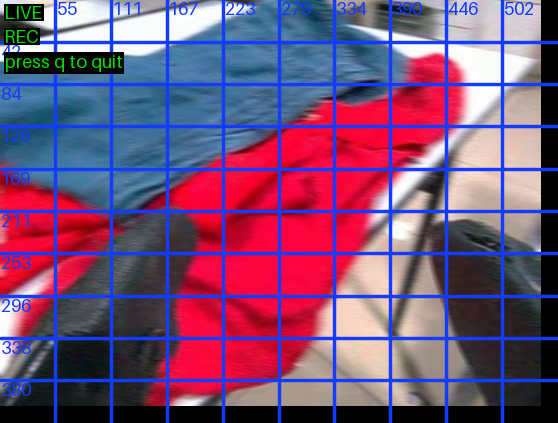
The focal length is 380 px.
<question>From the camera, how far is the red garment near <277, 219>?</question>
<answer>0.251 meters</answer>
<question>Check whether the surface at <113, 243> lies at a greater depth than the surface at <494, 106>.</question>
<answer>No</answer>
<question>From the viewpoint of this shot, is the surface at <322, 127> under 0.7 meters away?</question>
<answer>Yes</answer>
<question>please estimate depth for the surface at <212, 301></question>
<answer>0.202 meters</answer>
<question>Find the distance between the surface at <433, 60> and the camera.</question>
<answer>0.463 meters</answer>
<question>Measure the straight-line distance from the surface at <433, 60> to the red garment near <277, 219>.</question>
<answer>0.344 meters</answer>
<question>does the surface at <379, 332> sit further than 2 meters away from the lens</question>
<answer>No</answer>
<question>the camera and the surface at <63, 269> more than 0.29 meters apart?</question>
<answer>No</answer>
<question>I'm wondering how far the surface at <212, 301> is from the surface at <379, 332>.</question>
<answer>0.875 meters</answer>
